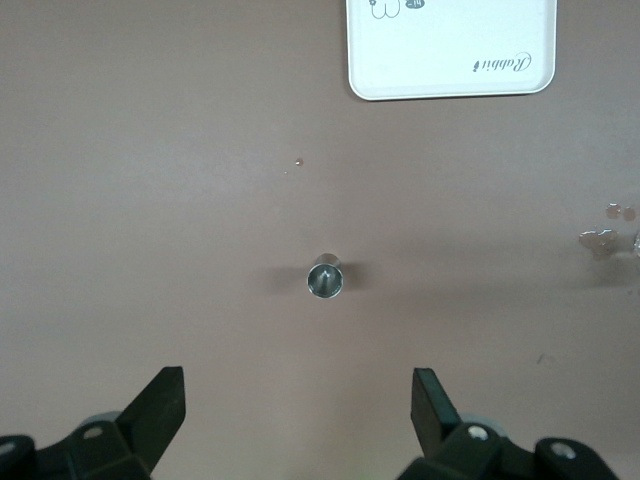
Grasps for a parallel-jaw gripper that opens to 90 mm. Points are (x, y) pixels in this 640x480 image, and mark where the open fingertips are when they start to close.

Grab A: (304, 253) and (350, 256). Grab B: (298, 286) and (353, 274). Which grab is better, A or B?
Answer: B

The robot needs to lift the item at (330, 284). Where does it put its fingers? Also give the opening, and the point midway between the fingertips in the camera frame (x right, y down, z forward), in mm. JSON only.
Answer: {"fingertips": [[302, 274], [348, 278]], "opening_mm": 64, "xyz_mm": [3, 46, 544]}

